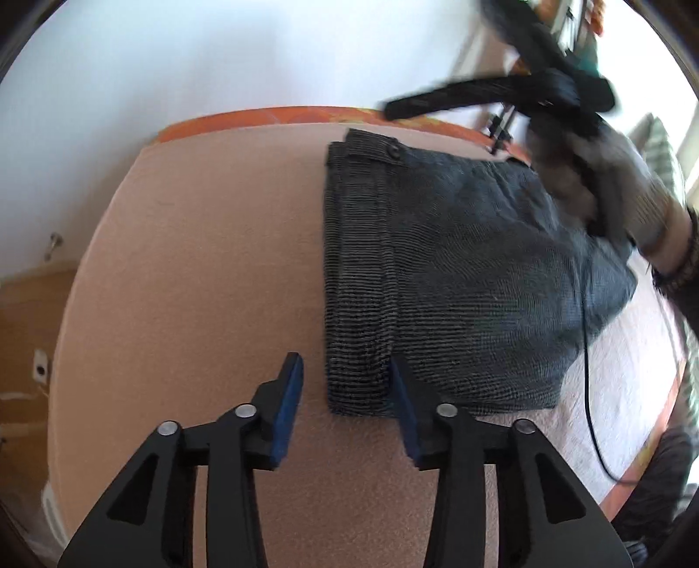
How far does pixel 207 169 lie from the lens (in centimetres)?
23.4

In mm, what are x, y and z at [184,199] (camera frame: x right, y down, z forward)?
(-148, -86, 208)

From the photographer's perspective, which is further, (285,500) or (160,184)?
(160,184)

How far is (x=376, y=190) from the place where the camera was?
8.17 inches

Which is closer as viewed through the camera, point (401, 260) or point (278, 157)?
point (401, 260)

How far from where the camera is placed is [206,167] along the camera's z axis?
0.776 ft

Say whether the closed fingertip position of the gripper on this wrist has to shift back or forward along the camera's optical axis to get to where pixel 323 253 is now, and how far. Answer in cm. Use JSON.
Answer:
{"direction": "forward", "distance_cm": 5.6}

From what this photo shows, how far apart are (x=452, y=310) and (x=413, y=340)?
0.032 meters

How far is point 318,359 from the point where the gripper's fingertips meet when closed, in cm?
2.1

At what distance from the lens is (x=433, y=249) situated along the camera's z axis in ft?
0.610

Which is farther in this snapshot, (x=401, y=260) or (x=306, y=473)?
(x=401, y=260)

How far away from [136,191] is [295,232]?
20.0 centimetres

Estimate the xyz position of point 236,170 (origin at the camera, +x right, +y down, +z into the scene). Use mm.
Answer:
(-108, -122, 236)

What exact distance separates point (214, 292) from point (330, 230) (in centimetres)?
9.4

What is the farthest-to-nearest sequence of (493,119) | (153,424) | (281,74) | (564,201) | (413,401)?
(493,119) → (281,74) → (564,201) → (153,424) → (413,401)

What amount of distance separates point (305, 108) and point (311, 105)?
0.016 meters

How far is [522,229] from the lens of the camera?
21.0 centimetres

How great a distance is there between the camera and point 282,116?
0.328 metres

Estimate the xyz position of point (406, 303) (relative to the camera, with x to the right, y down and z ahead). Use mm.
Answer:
(35, 7, 152)

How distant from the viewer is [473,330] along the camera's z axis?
141 mm

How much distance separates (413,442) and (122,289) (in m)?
0.211

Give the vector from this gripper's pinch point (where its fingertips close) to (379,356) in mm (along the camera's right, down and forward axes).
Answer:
(18, -2, 2)

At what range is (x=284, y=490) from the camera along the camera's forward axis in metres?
0.105

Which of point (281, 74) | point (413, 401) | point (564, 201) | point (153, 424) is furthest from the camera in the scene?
point (281, 74)

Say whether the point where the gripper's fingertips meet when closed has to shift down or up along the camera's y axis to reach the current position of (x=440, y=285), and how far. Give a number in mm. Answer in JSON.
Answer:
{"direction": "up", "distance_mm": 38}

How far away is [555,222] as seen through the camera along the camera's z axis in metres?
0.238

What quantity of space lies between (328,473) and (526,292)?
0.171m
